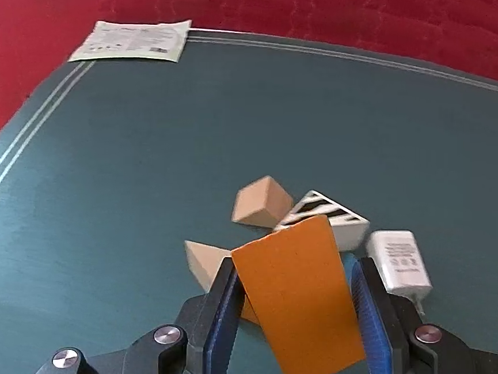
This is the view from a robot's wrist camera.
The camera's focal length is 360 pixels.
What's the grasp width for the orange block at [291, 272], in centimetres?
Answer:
~2.9 centimetres.
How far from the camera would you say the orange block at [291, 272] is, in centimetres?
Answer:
~10.0 centimetres.
